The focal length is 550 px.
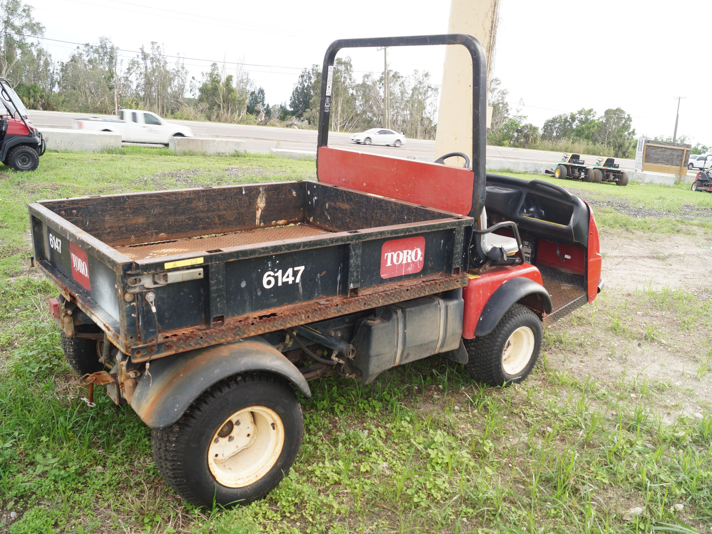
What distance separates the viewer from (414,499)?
9.36ft

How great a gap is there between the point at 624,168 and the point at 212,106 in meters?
24.8

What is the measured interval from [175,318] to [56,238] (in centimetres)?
121

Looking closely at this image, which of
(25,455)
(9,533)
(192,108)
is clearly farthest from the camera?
(192,108)

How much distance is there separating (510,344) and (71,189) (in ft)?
26.9

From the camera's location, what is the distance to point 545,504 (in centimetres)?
287

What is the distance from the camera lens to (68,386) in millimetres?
3712

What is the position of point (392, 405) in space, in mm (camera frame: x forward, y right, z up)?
(3749, 247, -946)

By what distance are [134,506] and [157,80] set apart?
130 ft

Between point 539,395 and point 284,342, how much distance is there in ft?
6.79

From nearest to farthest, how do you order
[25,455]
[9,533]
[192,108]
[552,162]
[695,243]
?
[9,533] → [25,455] → [695,243] → [552,162] → [192,108]

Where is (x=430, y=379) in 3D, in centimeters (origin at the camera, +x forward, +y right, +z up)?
(415, 57, -85)

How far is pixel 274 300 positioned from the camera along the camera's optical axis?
2.77 meters

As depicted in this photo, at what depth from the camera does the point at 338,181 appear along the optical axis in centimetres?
463

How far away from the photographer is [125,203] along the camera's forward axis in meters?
3.82

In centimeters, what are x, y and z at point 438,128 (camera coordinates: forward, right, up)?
(689, 104, 173)

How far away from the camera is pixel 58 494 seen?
9.01 ft

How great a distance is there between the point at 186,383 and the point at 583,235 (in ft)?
11.0

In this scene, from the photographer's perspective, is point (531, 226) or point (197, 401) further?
point (531, 226)

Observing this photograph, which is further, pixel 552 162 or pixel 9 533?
pixel 552 162

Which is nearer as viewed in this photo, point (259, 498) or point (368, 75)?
point (259, 498)

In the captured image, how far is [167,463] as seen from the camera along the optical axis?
2554 mm

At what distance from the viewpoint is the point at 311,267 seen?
9.37ft
